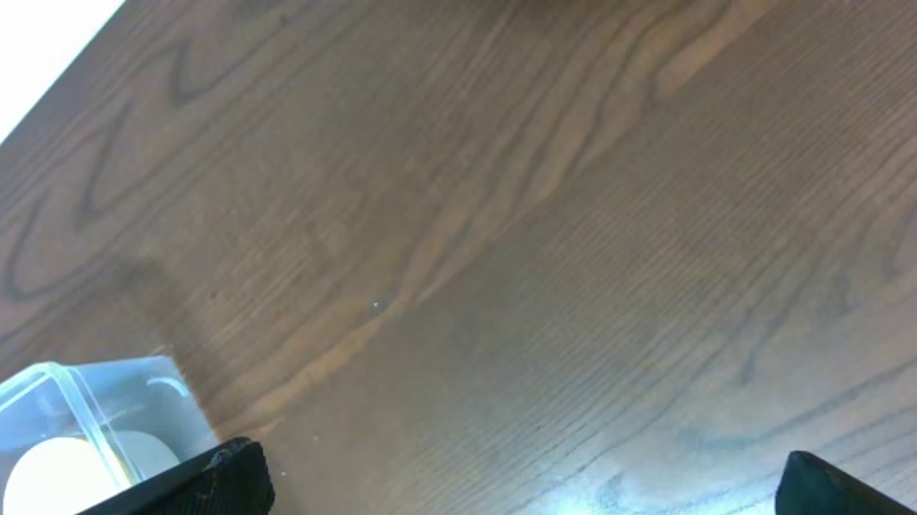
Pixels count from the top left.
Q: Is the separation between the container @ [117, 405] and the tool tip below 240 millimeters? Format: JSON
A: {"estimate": false}
